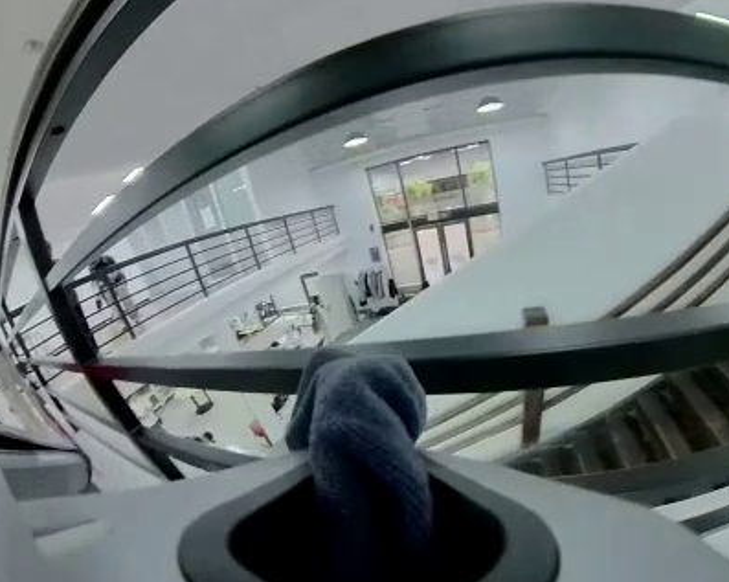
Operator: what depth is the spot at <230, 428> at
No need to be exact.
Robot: Somewhere near 5.1 metres.
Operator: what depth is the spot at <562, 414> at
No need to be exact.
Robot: Somewhere near 1.5 metres.
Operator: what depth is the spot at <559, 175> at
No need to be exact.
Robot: Somewhere near 4.9 metres.
